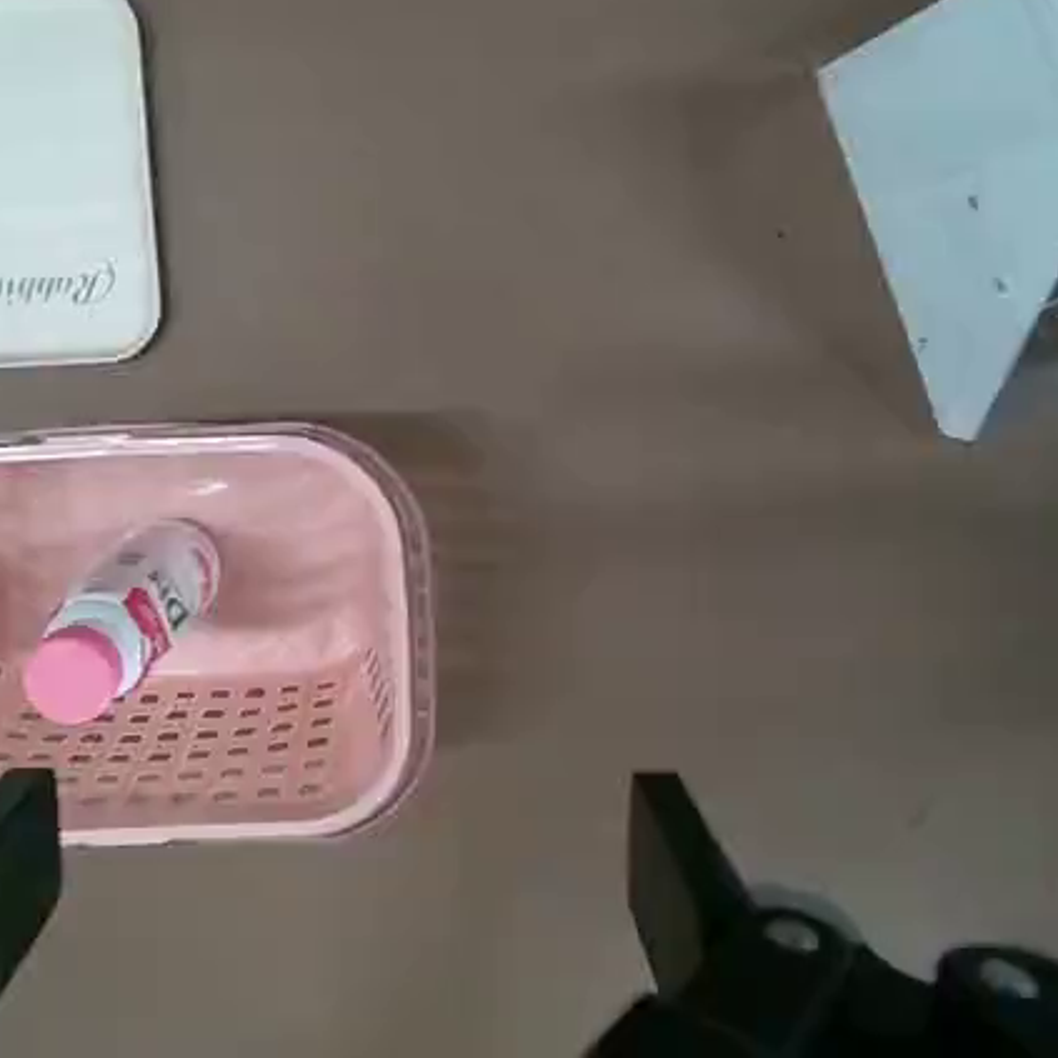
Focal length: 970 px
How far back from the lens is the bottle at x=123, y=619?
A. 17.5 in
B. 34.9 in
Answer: A
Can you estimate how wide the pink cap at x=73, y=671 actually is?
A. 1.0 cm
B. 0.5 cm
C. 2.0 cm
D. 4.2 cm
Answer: D
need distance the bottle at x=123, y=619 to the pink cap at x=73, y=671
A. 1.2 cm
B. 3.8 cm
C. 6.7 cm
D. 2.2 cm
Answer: B
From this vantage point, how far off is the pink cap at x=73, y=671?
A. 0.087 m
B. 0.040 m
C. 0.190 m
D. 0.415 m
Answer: D
